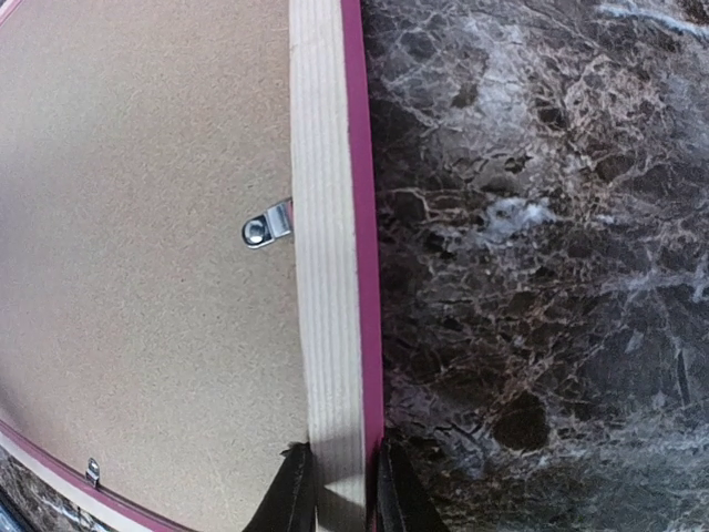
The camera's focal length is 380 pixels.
The spot at pixel <132, 270> has a depth from the camera of 0.113 meters.
The spot at pixel <111, 202> appears at a camera distance of 0.116 meters.
Between the spot at pixel <421, 362> and the spot at pixel <65, 215>, the one lying at greater depth is the spot at pixel <65, 215>.
The spot at pixel <341, 194> and the spot at pixel <132, 270> sit about 0.080 meters from each other.
The spot at pixel <111, 202> lies at a distance from the spot at pixel <126, 482> of about 0.116 meters.
Measured from the camera, the closer of the spot at pixel <341, 194> and the spot at pixel <126, 482> is the spot at pixel <341, 194>.
